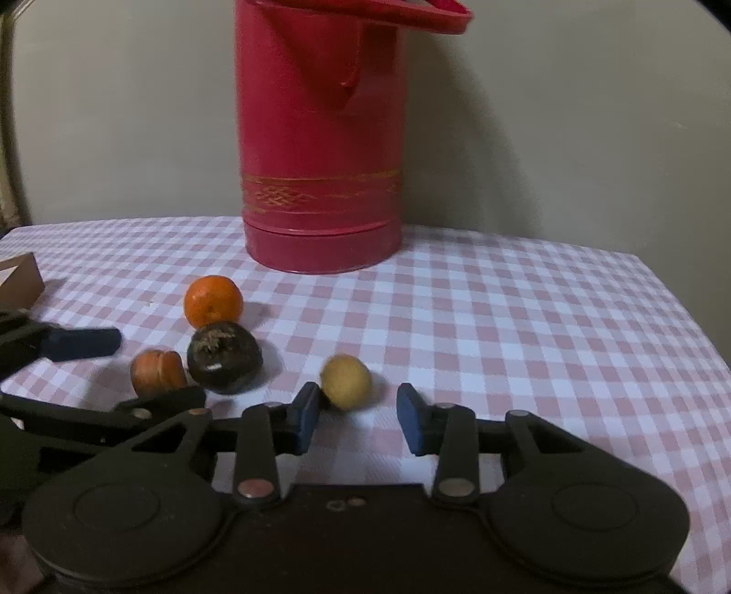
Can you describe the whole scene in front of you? I see a table covered with a checked cloth, with a tall red container standing near a plain wall. Several small round items, including an orange one, a dark one and a yellowish one, sit on the cloth. My black gripper is in the foreground.
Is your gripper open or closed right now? My gripper is open.
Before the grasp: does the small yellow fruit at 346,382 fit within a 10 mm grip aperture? No
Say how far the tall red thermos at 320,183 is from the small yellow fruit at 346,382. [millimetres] It's about 160 mm.
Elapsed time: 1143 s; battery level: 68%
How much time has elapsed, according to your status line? 1143 s
